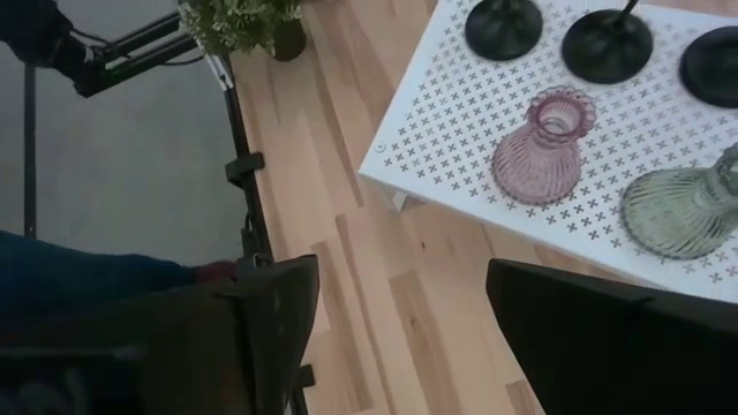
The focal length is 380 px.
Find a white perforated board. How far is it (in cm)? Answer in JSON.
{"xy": [465, 93], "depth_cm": 34.3}
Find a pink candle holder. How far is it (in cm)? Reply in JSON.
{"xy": [536, 161], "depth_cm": 27.2}
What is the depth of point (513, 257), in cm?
44.3
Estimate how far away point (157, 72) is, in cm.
185.6
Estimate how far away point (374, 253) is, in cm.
48.3
